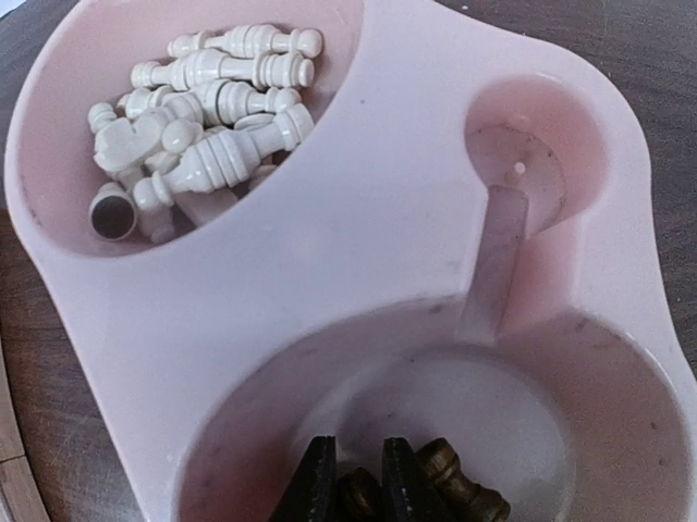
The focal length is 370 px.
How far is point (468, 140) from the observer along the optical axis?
7.4 cm

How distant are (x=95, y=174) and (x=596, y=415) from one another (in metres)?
0.18

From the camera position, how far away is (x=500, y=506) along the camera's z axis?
0.263ft

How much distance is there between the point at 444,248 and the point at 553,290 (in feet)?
0.08

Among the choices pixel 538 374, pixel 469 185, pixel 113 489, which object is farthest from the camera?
pixel 113 489

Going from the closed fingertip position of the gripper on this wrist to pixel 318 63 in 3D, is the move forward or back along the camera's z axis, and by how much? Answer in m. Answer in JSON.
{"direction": "forward", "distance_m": 0.026}

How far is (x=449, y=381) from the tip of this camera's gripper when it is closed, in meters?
0.03

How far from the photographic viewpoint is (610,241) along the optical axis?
63 mm

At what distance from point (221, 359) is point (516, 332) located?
2.63 inches

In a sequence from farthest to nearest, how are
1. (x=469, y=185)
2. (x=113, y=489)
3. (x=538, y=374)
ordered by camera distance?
(x=113, y=489) > (x=538, y=374) > (x=469, y=185)

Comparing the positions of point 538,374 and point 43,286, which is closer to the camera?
point 538,374

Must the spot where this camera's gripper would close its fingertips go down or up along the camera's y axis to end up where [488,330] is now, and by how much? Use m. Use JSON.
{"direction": "up", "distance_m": 0.036}

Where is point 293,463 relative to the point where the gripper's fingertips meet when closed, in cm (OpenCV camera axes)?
(-2.0, 0.7, 0.6)

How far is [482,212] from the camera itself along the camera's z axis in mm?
67

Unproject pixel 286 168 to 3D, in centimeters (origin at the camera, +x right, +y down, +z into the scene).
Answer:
(-1.3, -1.8, 7.1)

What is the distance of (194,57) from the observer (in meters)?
0.12

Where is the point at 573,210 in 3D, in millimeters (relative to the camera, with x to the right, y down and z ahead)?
(47, -10, 70)

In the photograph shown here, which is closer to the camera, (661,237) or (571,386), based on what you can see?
(571,386)

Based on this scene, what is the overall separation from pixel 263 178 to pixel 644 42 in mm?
192

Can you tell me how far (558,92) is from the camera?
6.9cm

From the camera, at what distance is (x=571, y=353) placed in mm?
74

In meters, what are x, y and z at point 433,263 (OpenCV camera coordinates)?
(0.014, 0.001, 0.066)

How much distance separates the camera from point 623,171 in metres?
0.06

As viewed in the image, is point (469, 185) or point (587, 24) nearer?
point (469, 185)

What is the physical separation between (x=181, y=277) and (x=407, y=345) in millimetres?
56

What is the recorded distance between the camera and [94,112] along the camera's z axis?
11.3cm

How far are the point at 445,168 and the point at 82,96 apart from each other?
0.14 meters
